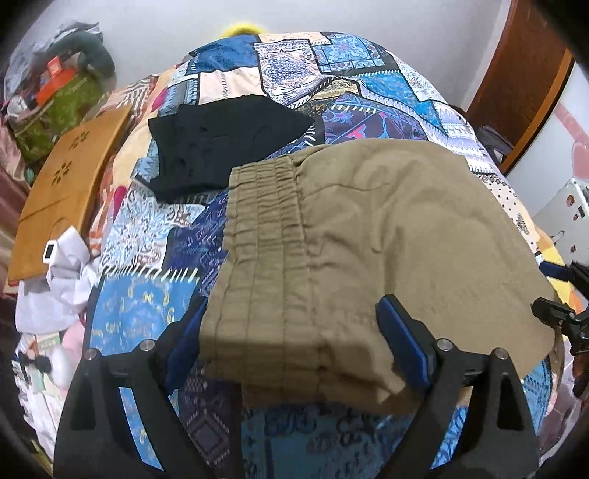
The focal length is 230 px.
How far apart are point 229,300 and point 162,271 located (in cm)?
14.7

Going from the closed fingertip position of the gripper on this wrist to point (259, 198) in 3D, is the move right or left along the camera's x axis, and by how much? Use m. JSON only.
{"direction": "left", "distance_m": 0.024}

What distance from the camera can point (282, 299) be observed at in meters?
0.104

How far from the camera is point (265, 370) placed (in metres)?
0.087

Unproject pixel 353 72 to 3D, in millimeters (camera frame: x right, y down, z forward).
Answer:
(164, -463, 499)

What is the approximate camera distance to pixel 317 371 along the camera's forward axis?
0.285ft

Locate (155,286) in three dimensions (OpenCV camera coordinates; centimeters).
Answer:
(-14.4, 5.0, 19.7)

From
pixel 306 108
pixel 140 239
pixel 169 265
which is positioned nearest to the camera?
pixel 169 265

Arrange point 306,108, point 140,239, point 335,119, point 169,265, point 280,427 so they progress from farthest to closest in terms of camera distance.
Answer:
point 306,108 > point 335,119 > point 140,239 > point 169,265 > point 280,427

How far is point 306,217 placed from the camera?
0.132 m

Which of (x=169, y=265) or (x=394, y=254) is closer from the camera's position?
(x=394, y=254)

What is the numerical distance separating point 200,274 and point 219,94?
43.8 centimetres

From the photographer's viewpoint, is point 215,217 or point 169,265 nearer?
point 169,265

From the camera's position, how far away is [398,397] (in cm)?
7.1

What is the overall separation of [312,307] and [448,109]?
0.622 metres

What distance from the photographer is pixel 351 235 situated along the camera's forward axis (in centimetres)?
12.4

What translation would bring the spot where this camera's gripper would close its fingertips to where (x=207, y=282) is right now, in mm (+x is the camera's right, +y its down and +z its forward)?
(-68, 0, 34)

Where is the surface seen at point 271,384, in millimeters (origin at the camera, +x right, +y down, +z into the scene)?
(-11, 67, 87)

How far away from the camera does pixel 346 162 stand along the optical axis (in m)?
0.161

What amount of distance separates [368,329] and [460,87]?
2567 mm

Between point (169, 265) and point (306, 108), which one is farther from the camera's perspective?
point (306, 108)

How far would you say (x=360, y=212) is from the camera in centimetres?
13.4

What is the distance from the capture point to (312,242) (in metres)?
0.122

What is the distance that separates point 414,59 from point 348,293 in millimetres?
2022

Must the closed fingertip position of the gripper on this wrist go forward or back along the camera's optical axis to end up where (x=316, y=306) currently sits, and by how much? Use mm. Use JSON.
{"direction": "back", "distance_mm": 30}

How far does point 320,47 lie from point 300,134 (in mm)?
465

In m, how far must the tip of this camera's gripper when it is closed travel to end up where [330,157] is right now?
0.105
